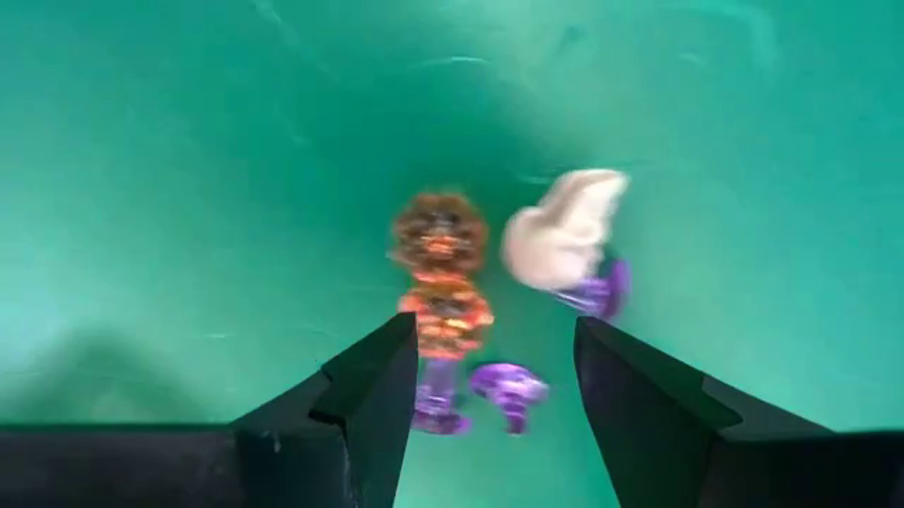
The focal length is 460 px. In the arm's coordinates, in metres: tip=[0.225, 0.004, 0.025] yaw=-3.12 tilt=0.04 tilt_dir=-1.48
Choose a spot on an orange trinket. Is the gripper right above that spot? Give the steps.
Orange trinket: at (441, 275)
Where the gripper would land: (495, 307)
Gap right in the image ≈ -0.015 m
Gap up in the image ≈ 0.011 m
Image right, in the arm's axes = (cos(yaw), sin(yaw)) = (cos(-3.12), sin(-3.12)) = (-1.000, -0.022)
Image up, in the arm's axes = (-sin(yaw), cos(yaw)) = (0.022, -1.000)
Move = gap right × image right + gap up × image up = -0.015 × (-1.000, -0.022) + 0.011 × (0.022, -1.000) = (0.015, -0.011) m
Goal = tip + move = (0.225, 0.004) + (0.015, -0.011) = (0.240, -0.007) m
Length of the move = √(0.015² + (-0.011)²) = 0.019 m
Lined up (within 0.02 m)? 0.019 < 0.02, so yes
